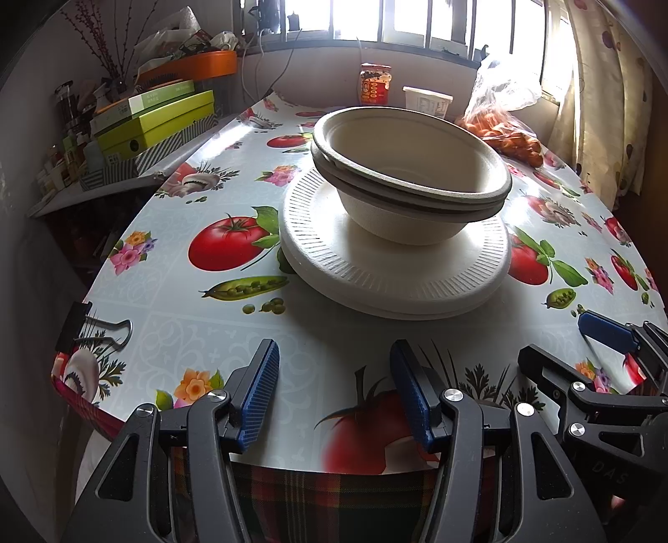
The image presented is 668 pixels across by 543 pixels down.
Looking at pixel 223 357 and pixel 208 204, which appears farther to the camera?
pixel 208 204

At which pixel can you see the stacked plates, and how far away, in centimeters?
[396, 271], 15.3 centimeters

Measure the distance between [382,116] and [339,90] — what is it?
0.59 m

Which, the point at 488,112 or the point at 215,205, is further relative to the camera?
the point at 488,112

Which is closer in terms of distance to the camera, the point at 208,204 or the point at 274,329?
the point at 274,329

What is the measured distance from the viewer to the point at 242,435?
0.07 metres

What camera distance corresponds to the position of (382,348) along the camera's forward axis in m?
0.13

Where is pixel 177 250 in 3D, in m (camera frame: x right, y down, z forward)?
(-0.129, -0.025, 0.185)

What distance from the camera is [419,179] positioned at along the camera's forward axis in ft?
0.62

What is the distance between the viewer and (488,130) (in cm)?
41.1

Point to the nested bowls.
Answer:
[411, 179]

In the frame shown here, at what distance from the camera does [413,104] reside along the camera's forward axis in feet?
1.51

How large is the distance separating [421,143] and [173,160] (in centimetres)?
41.8

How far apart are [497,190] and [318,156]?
0.330ft

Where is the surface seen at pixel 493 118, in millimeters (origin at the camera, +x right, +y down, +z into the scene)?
(353, -354, 395)

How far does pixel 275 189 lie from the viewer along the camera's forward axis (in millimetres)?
248

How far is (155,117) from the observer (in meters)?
0.32

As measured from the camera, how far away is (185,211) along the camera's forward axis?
227mm

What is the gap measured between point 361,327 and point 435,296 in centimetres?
4.4
